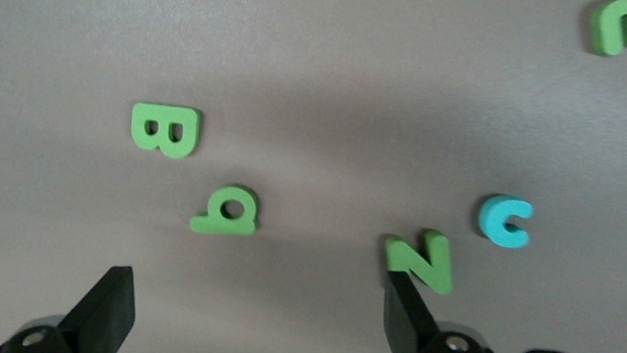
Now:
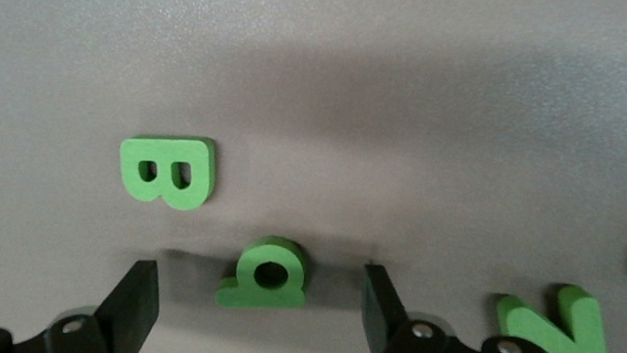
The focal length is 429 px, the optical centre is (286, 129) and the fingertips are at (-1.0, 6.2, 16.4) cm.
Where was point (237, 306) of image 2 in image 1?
[205, 230]
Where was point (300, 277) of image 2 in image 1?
[253, 212]
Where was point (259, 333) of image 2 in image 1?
[218, 253]
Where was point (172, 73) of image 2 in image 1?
[175, 60]
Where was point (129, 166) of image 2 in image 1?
[137, 122]
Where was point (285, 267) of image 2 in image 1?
[243, 204]
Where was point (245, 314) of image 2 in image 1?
[210, 237]
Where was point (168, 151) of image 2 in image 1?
[167, 114]
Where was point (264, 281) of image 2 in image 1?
[227, 213]
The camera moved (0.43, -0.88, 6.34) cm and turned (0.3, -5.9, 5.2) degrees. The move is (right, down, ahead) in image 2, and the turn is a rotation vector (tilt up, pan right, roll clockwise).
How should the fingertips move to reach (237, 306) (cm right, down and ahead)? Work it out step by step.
In image 1: (205, 230)
Lens distortion: small
Without the rotation = (205, 230) rotated by (-0.3, 5.9, -5.2) degrees = (259, 236)
Disparity in y = 236 - 306 = -70 px
Pixels from centre = 236 - 129 = 107 px
Depth = (focal length * move down - pixels from centre * move ahead) / disparity = (429 * (-0.88) - 107 * 6.34) / (-70) = (-377.52 - 678.38) / (-70) = -1055.9 / (-70) = 15.1 cm
Right of the camera = (x - centre x) * depth / focal length = (237 - 286) * 15.1 / 429 = -1.7 cm
Down from the camera = (y - centre y) * depth / focal length = (306 - 129) * 15.1 / 429 = 6.2 cm
Offset = (right, down, depth) - fingertips = (-1.7, 6.2, 15.1) - (-1.0, 6.2, 16.4) = (-0.7, 0.0, -1.3) cm
Is that point where the fingertips would close? yes
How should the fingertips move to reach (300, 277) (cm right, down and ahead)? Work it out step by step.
In image 1: (253, 212)
Lens distortion: small
Without the rotation = (253, 212) rotated by (-0.3, 5.9, -5.2) degrees = (305, 215)
Disparity in y = 215 - 277 = -62 px
Pixels from centre = 215 - 129 = 86 px
Depth = (focal length * move down - pixels from centre * move ahead) / disparity = (429 * (-0.88) - 86 * 6.34) / (-62) = (-377.52 - 545.24) / (-62) = -922.76 / (-62) = 14.9 cm
Right of the camera = (x - centre x) * depth / focal length = (300 - 286) * 14.9 / 429 = 0.5 cm
Down from the camera = (y - centre y) * depth / focal length = (277 - 129) * 14.9 / 429 = 5.1 cm
Offset = (right, down, depth) - fingertips = (0.5, 5.1, 14.9) - (-1.0, 6.2, 16.4) = (1.5, -1.1, -1.5) cm
Is that point where the fingertips would close? maybe
